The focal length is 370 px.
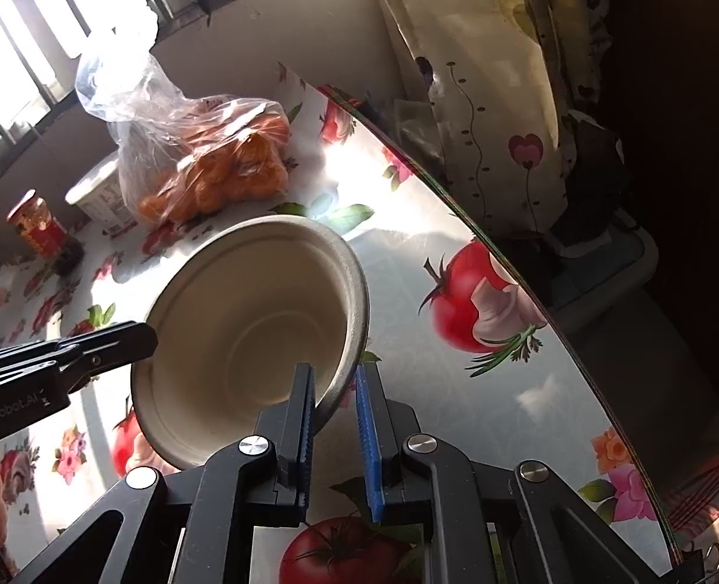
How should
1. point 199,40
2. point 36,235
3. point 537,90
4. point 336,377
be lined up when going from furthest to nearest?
point 199,40 > point 36,235 > point 537,90 > point 336,377

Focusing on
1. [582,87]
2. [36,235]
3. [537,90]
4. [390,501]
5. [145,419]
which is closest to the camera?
[390,501]

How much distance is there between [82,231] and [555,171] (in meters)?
0.75

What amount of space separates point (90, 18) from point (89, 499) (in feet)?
2.35

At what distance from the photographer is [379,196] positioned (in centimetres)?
28.1

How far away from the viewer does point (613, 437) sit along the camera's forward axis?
5.08 inches

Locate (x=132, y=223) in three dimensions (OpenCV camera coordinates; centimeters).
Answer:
(-31.9, -9.6, 43.6)

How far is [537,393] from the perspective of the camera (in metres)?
0.16

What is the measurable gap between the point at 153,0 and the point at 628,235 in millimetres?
945

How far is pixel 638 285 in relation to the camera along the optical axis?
520 mm

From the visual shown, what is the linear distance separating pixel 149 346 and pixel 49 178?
2.168ft

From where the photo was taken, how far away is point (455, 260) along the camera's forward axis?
217mm

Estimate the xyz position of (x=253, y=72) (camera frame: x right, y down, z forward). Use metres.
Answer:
(-0.173, -0.371, 0.516)

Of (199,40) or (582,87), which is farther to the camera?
(582,87)

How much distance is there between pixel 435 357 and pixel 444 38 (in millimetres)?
348

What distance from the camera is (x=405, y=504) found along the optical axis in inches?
2.68

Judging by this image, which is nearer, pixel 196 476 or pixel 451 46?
pixel 196 476

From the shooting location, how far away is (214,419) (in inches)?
6.66

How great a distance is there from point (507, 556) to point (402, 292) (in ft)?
0.57

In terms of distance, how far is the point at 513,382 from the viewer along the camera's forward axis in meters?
0.17

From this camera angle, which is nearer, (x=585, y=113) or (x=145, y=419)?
(x=145, y=419)

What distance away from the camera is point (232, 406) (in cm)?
17.9

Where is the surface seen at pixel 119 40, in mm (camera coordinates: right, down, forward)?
(-213, -228, 217)
